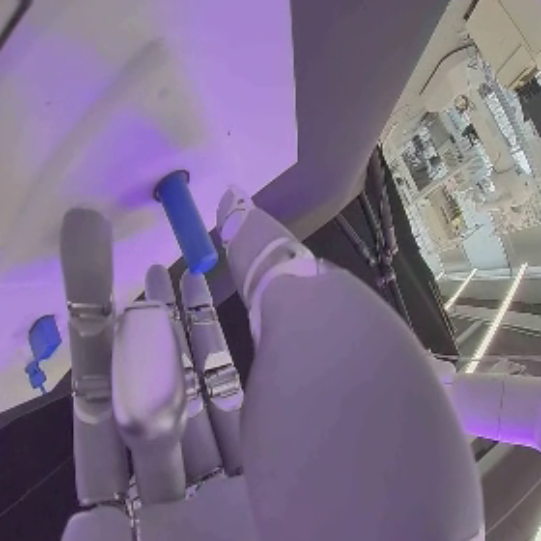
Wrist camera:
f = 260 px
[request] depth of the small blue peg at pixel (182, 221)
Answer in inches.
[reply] The small blue peg at pixel (182, 221) sits about 4.9 inches away.
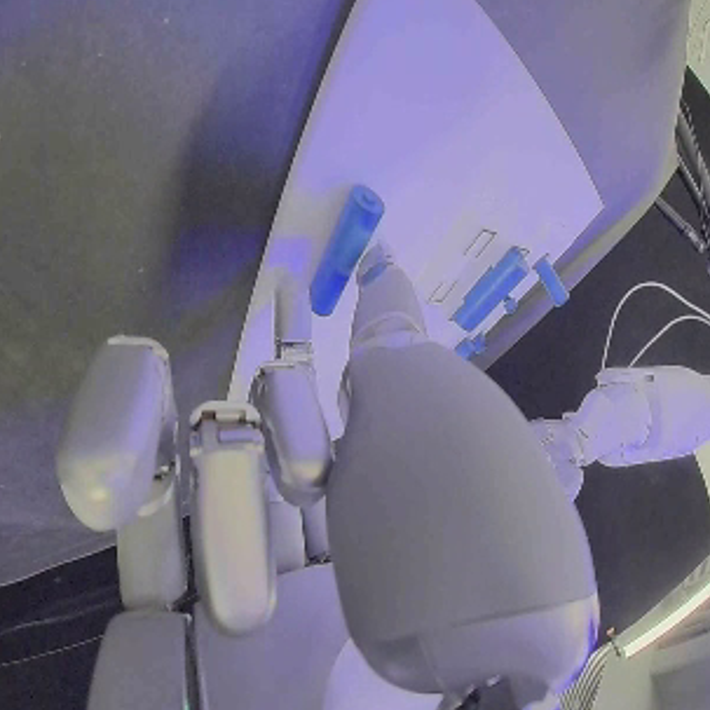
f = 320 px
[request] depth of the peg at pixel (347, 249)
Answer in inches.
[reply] The peg at pixel (347, 249) sits about 4.5 inches away.
